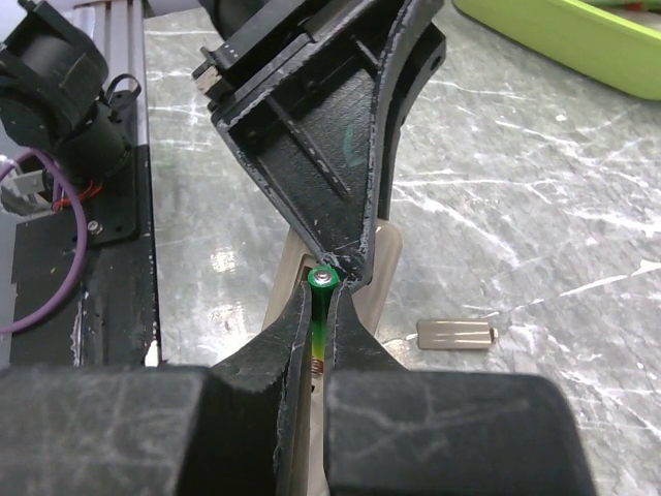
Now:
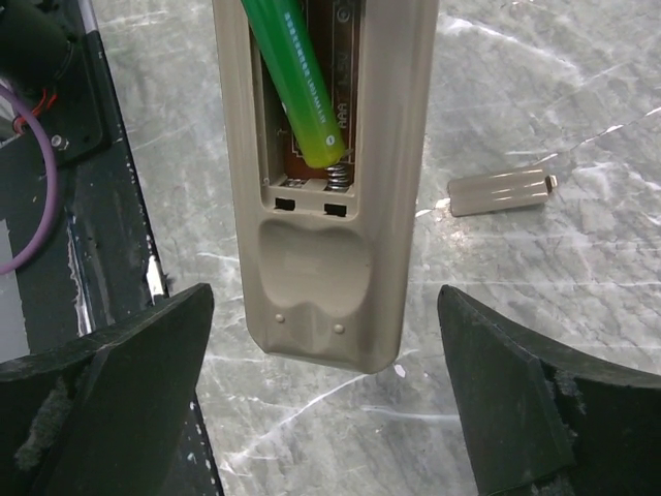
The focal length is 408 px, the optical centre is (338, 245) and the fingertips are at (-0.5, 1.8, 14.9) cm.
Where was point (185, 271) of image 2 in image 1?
[183, 359]
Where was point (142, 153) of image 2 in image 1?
[164, 250]
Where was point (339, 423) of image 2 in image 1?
out of view
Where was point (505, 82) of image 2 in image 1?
[465, 253]
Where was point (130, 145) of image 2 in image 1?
[155, 241]
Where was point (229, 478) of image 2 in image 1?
out of view
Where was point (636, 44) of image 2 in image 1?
[553, 245]
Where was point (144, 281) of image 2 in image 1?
[141, 363]
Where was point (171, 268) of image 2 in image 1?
[171, 354]
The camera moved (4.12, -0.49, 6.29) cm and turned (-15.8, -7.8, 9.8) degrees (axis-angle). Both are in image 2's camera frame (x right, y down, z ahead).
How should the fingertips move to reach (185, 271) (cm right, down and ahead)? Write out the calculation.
In image 1: (183, 359)
Lens distortion: small
With the camera's turn undone = (183, 359) rotated by (15.8, 7.8, -9.8) degrees = (259, 260)
Shift in x = 259 - 185 = 74 px
Pixels from centre = 259 - 338 = -79 px
Depth = (focal length × move right - pixels from centre × move ahead) / shift = (408 × 4.12 - (-79) × 6.29) / 74 = (1680.96 - (-496.91)) / 74 = 2177.87 / 74 = 29.4 cm
Right of the camera = (x - centre x) × depth / focal length = (185 - 338) × 29.4 / 408 = -11.0 cm
Down from the camera = (y - centre y) × depth / focal length = (271 - 245) × 29.4 / 408 = 1.9 cm
Offset = (right, down, depth) - fingertips = (-11.0, 1.9, 29.4) - (-0.5, 1.8, 14.9) = (-10.5, 0.1, 14.5) cm
Between the fingers? no
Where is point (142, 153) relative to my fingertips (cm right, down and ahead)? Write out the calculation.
In image 1: (164, 250)
Lens distortion: small
With the camera's turn undone = (164, 250) rotated by (15.8, 7.8, -9.8) degrees = (217, 163)
Shift in x = 217 - 142 = 75 px
Pixels from centre = 217 - 338 = -121 px
Depth = (focal length × move right - pixels from centre × move ahead) / shift = (408 × 4.12 - (-121) × 6.29) / 75 = (1680.96 - (-761.09)) / 75 = 2442.05 / 75 = 32.6 cm
Right of the camera ≈ -15.8 cm
Down from the camera ≈ -7.4 cm
Offset = (right, down, depth) - fingertips = (-15.8, -7.4, 32.6) - (-0.5, 1.8, 14.9) = (-15.3, -9.2, 17.7) cm
Between the fingers? no
